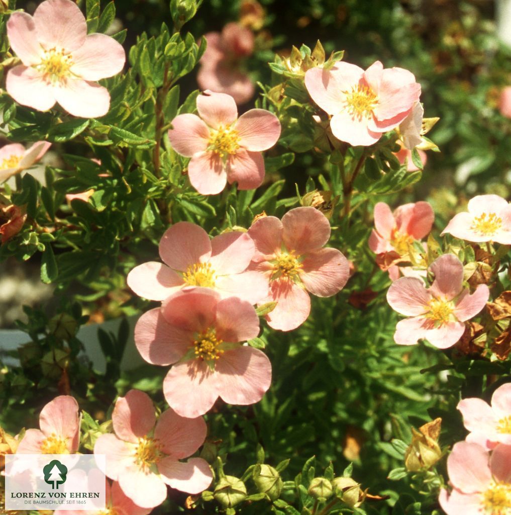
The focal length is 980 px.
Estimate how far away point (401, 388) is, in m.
0.290
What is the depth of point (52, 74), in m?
0.229
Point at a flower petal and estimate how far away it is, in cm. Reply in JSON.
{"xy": [242, 375], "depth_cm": 22.2}
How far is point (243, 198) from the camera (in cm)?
26.6
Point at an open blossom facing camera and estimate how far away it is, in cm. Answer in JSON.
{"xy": [200, 265], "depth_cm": 23.0}
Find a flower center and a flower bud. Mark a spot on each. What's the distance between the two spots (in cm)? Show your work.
Flower center: at (208, 345), depth ≈ 22.1 cm
Flower bud: at (424, 447), depth ≈ 22.0 cm
Gap across the image ≈ 5.4 cm
Depth gap = 22.1 - 22.0 = 0.1 cm
Distance = √(gap across the image² + depth gap²) = √(5.4² + 0.1²) = 5.4 cm
